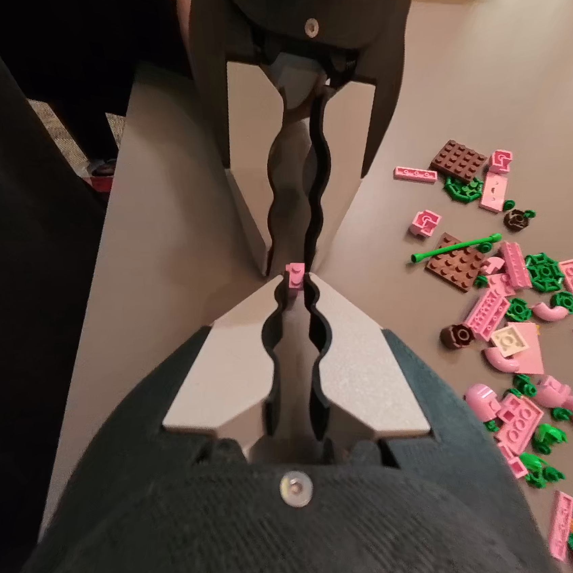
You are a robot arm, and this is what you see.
**Question:** How far away from the viewer does the spot at (x=302, y=284) sit?
[a] 27 cm [b] 8 cm [c] 15 cm [d] 5 cm
**Answer:** c

**Question:** What's the camera's distance to the spot at (x=435, y=348)?
[a] 29 cm [b] 17 cm [c] 49 cm [d] 10 cm
**Answer:** b

**Question:** Which is further into the scene, the spot at (x=241, y=518) or the spot at (x=6, y=410)?
[a] the spot at (x=241, y=518) [b] the spot at (x=6, y=410)
**Answer:** b

**Question:** What distance is there between the spot at (x=435, y=348) and the spot at (x=276, y=161)?
[a] 36 cm [b] 25 cm [c] 17 cm
**Answer:** c

**Question:** Depth to the spot at (x=89, y=312), please.
[a] 5 cm [b] 10 cm [c] 17 cm [d] 29 cm
**Answer:** c

